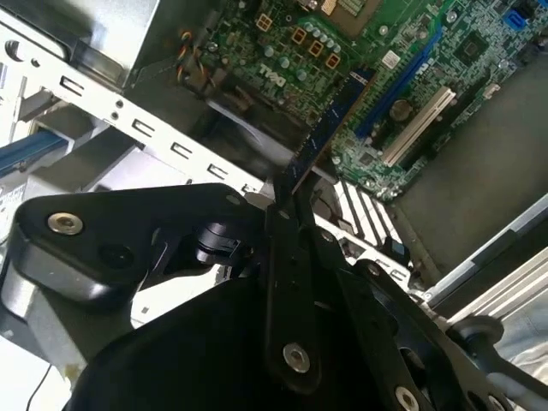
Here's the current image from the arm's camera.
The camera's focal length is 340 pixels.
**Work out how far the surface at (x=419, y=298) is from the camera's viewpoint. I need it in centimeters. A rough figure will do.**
24

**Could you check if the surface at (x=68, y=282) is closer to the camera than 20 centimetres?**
yes

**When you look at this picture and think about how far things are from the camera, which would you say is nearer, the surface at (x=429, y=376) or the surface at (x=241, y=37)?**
surface at (x=429, y=376)

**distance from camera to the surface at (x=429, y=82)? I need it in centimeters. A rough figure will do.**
31

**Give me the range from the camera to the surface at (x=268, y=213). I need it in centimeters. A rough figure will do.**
11

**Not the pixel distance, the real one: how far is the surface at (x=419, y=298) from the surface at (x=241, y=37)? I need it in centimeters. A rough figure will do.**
26

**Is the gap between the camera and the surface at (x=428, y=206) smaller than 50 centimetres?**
yes

